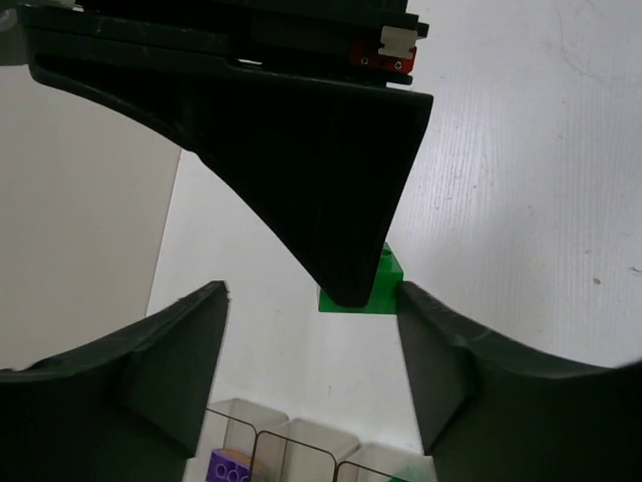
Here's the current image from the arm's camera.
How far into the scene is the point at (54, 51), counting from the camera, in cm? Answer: Approximately 9.1 cm.
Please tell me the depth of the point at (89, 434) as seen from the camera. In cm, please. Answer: I'd estimate 6.6 cm.
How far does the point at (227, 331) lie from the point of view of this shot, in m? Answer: Somewhere near 0.450 m.
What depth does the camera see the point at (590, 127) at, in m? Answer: 0.336 m.
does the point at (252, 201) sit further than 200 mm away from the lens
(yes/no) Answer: No
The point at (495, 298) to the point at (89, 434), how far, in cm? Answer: ~33.4 cm
